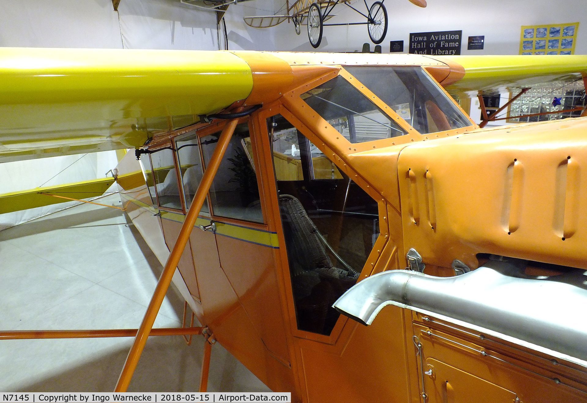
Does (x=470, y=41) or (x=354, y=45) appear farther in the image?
(x=354, y=45)

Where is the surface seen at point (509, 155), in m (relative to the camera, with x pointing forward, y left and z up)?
(0.89, -0.59, 0.13)

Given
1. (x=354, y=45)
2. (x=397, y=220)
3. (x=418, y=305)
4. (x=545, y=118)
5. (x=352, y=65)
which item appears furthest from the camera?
(x=354, y=45)

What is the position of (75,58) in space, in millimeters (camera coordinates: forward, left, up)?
(1090, 732, 479)

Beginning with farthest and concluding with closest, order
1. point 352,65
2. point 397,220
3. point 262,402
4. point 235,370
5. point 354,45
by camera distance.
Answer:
1. point 354,45
2. point 235,370
3. point 262,402
4. point 352,65
5. point 397,220

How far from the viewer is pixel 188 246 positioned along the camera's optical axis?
2.89 m

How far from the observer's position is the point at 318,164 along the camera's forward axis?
2.04 metres

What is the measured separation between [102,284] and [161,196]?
2.28 metres

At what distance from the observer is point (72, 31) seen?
20.6 feet

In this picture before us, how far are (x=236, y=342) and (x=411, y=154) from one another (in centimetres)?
204

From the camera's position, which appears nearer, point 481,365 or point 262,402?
point 481,365

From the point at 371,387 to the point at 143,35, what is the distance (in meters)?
8.47

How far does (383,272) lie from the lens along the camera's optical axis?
1.07m

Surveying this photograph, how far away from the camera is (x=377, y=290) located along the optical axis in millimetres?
1022

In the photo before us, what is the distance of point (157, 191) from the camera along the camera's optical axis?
3574 millimetres

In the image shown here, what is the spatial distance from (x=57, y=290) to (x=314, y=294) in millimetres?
4534

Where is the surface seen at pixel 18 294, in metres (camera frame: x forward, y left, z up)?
(4.61, 3.89, -1.32)

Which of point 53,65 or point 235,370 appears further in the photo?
point 235,370

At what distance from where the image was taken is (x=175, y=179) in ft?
9.30

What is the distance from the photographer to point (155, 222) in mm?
3969

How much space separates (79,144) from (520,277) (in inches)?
117

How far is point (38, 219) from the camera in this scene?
28.6 ft

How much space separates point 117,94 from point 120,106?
0.51 feet
